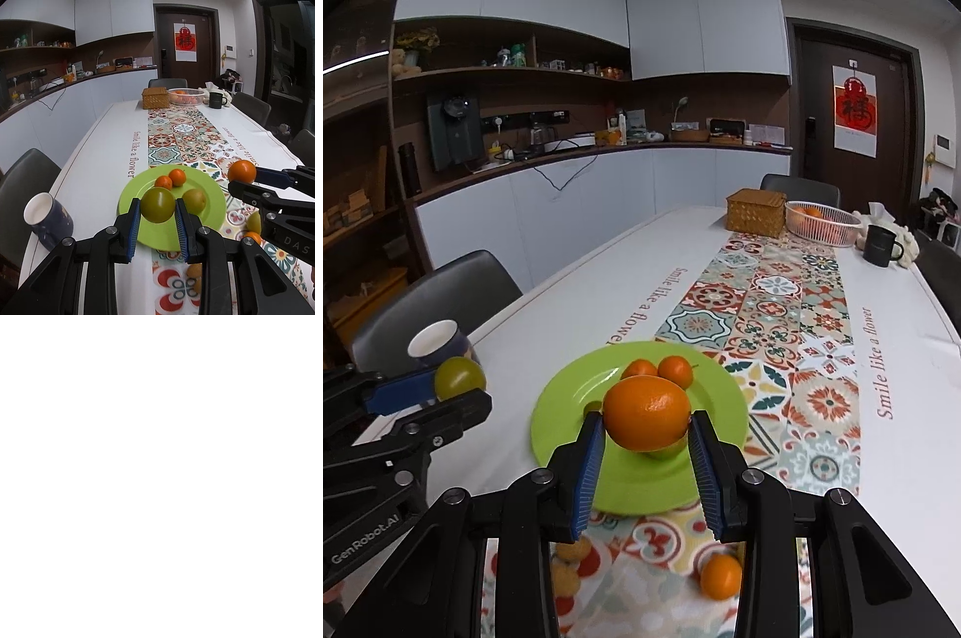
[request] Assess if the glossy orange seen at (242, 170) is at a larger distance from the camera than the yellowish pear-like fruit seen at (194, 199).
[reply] no
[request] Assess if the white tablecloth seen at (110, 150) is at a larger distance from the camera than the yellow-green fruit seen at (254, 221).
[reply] yes
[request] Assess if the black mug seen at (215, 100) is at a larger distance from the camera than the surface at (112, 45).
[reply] no
